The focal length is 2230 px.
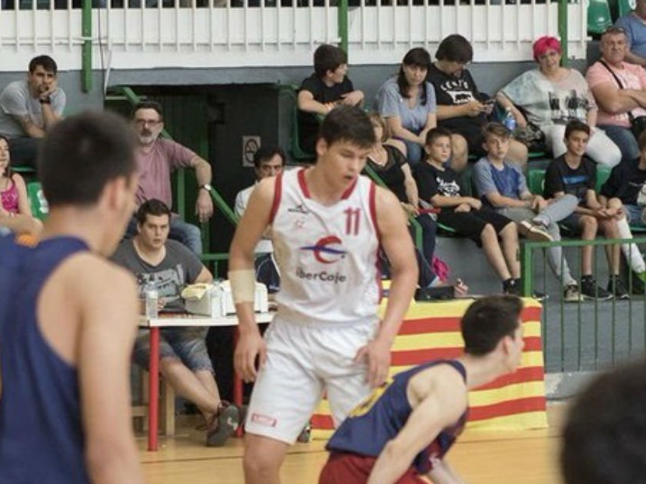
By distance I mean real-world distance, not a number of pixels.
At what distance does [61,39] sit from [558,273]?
4.17 m

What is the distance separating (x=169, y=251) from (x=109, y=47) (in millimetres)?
3412

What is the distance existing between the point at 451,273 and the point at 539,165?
1.81 meters

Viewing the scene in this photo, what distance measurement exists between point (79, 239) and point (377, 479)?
122 inches

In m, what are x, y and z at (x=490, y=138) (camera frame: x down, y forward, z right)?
(-0.72, 15.53, 1.16)

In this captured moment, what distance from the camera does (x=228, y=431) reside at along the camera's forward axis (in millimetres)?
13076

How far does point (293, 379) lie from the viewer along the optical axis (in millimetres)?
8073

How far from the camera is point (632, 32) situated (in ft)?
58.5

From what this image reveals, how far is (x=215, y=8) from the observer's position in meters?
16.9

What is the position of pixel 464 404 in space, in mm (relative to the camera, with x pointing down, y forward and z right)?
(520, 7154, 453)

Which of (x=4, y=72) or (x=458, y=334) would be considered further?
(x=4, y=72)

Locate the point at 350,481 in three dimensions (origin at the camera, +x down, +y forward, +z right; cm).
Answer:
(78, 727, 9)

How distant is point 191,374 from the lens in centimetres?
1314

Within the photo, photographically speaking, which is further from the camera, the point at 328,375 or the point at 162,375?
the point at 162,375

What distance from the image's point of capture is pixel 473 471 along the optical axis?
39.3 ft

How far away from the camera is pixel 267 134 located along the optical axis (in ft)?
57.0

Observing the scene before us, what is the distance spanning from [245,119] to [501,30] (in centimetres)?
217

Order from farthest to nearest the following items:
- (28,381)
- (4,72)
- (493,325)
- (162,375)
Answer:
(4,72), (162,375), (493,325), (28,381)

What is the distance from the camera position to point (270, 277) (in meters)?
14.0

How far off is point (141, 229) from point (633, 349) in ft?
11.8

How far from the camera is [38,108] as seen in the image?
15.6 metres

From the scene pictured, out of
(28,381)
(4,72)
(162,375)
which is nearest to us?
(28,381)

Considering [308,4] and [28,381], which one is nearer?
[28,381]
